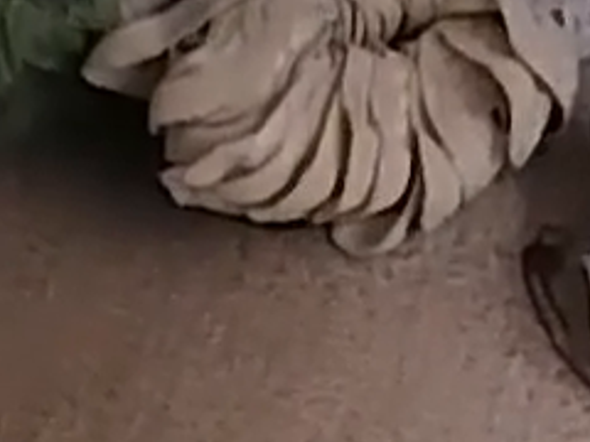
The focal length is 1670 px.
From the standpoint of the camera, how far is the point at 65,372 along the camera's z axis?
1.221 m

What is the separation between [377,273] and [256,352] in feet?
0.459

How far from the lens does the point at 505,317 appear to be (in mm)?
1310

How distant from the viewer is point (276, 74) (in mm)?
1289

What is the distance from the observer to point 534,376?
1.247 meters

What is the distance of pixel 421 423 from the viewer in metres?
1.199

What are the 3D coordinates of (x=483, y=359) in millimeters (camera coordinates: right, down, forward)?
(143, 105, 1264)

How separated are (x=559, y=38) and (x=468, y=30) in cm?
11.1

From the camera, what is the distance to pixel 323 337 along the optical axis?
126.8cm

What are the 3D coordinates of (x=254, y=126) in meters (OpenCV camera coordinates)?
(-0.030, -0.071, 1.257)

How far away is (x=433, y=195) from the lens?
1.317 m

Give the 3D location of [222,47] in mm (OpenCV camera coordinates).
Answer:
(-56, -134, 1298)

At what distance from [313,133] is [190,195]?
0.104m

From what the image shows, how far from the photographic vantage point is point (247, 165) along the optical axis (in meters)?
1.241

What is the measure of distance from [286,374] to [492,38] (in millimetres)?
355

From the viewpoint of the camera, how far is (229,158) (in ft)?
4.079
